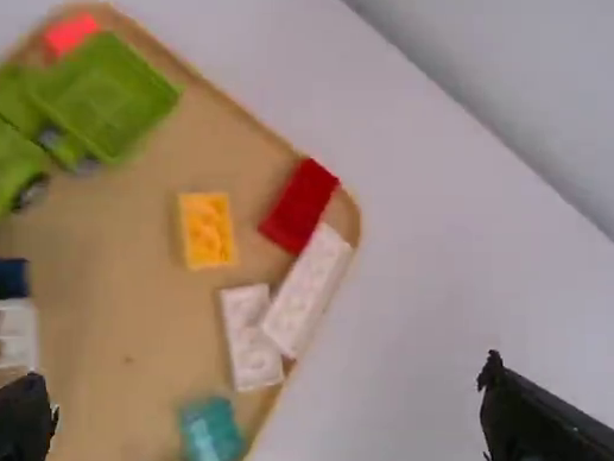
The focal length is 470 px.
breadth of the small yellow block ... 3 centimetres
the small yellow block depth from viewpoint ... 31 centimetres
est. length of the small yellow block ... 5 centimetres
